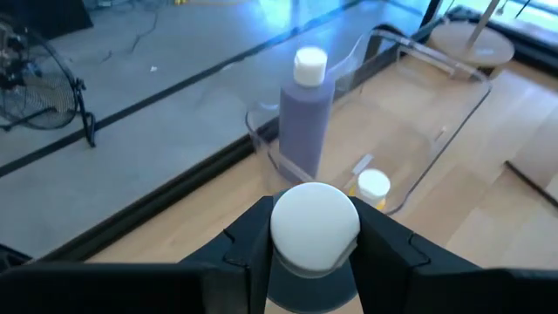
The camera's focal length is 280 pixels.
Prompt: What is the position of the lilac bottle in cm, measured from the camera along the axes x right, y down, z forward?
Response: [2.3, -6.0, 24.8]

